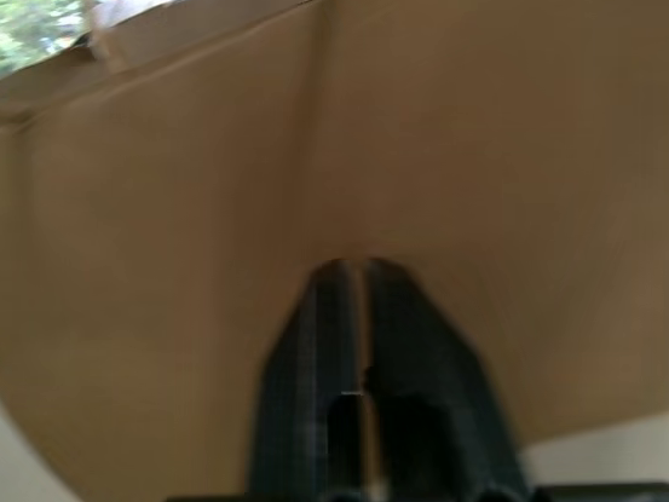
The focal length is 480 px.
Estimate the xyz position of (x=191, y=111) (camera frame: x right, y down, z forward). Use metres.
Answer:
(-0.029, -0.028, 0.094)

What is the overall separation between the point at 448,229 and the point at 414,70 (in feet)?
0.107

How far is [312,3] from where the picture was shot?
0.088 meters

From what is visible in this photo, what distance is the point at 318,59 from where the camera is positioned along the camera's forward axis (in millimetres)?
89

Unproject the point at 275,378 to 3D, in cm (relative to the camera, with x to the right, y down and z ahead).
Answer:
(-0.9, 1.9, 7.0)

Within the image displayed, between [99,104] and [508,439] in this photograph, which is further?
[99,104]

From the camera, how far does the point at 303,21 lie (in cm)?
8.8

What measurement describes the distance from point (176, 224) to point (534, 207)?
7.6 centimetres

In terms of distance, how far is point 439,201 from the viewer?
0.099m

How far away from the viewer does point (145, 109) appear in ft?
0.309

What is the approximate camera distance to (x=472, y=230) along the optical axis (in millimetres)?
100

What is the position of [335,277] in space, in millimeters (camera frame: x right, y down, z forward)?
(0, 5, 88)

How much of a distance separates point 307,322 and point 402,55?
0.169 ft

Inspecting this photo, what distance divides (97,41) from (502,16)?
0.279 ft

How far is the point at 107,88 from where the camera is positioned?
95mm

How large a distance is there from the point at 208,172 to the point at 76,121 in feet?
0.096

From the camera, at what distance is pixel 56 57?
10.5 centimetres

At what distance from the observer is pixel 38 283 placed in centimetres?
10.7

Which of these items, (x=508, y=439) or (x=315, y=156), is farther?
(x=315, y=156)

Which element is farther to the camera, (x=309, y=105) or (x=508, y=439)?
(x=309, y=105)
